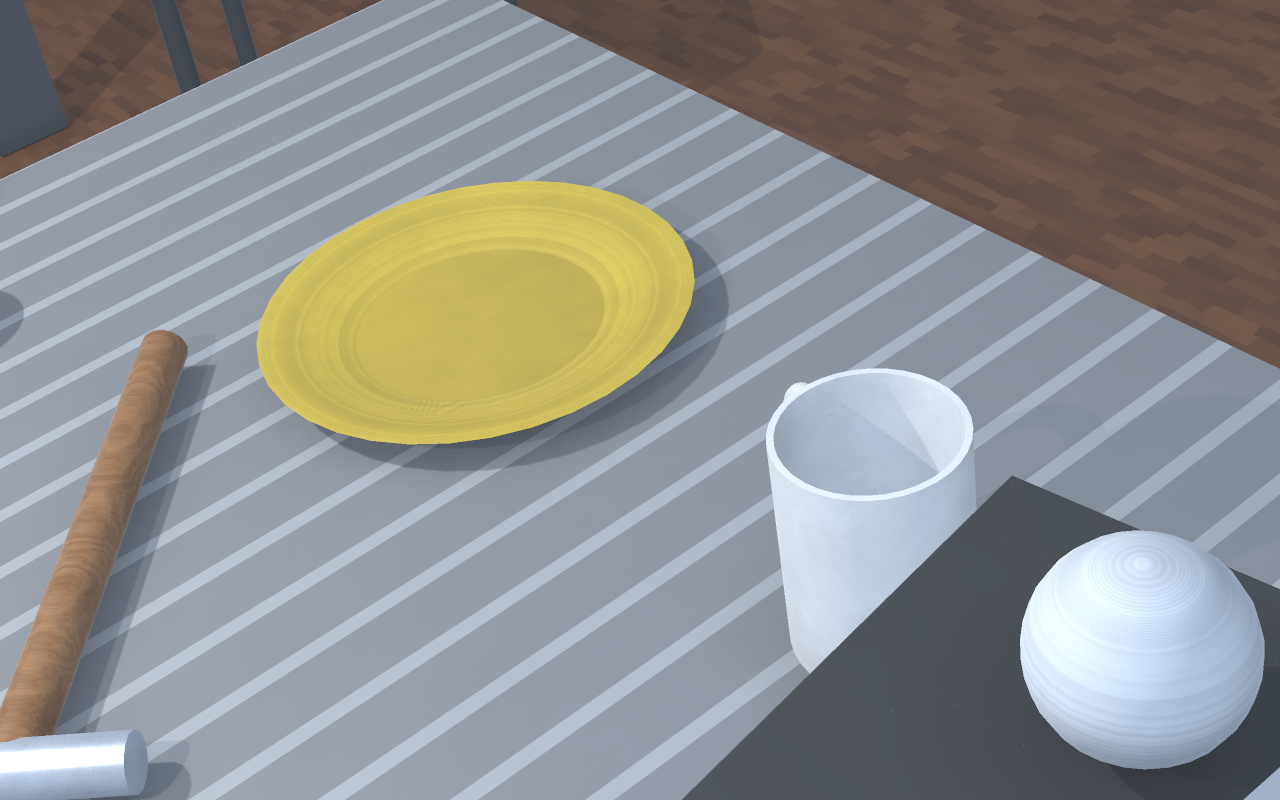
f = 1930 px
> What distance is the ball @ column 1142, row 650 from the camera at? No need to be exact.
44 centimetres
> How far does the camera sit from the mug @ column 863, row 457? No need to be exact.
81 centimetres
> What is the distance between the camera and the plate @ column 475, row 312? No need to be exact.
103 centimetres
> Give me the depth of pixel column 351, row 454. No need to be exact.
96 centimetres
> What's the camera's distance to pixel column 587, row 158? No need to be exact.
115 centimetres
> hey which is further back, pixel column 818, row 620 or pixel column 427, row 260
pixel column 427, row 260
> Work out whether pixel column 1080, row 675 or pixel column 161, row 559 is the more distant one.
pixel column 161, row 559
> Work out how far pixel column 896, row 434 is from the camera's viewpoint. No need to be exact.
80 centimetres
